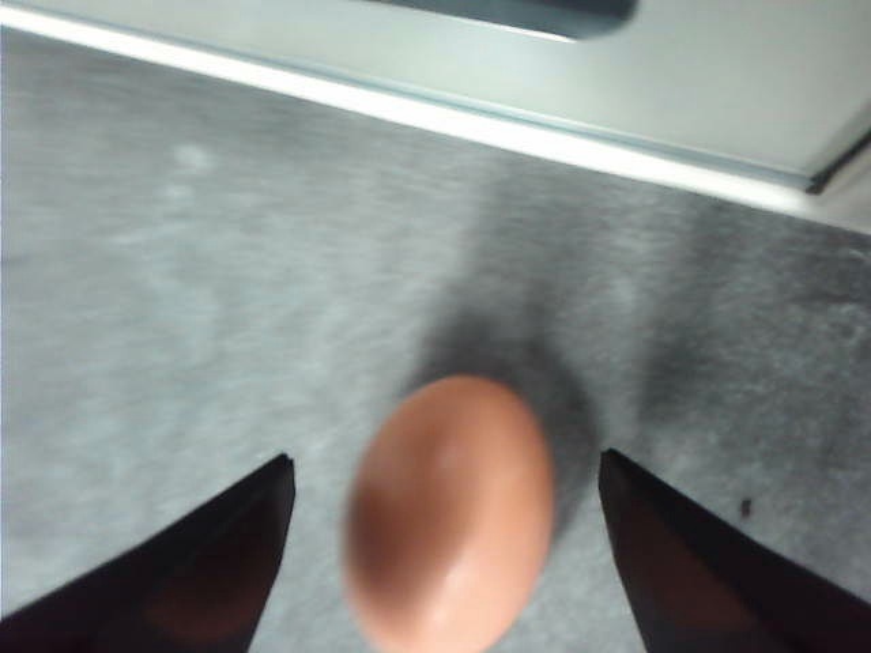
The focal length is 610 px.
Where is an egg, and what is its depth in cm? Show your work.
Position in the image: (449, 520)
Endpoints: (347, 514), (551, 514)
Size in the image = 551 - 347 = 204 px
Physical size ≈ 4.2 cm
Depth = focal length * physical size / size in the image = 610 * 4.2 / 204 = 12.6 cm
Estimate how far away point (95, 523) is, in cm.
17.6
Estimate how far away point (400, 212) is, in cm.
16.3
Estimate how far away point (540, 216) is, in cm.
15.4
